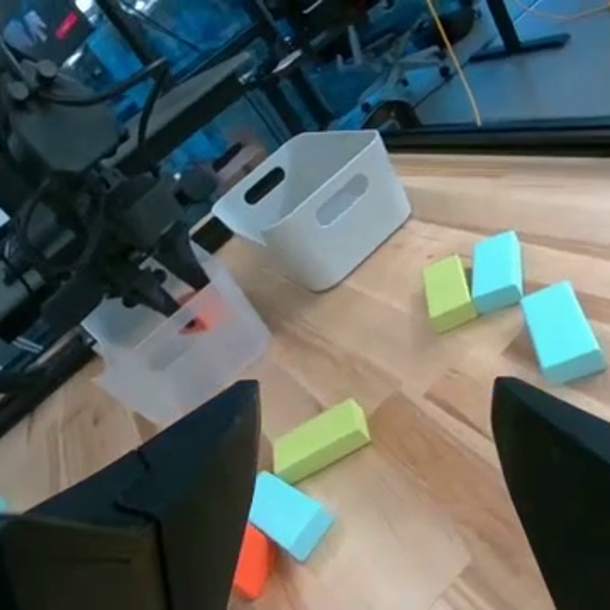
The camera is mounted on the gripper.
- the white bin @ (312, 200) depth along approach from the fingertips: 0.361 m
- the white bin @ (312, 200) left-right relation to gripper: left
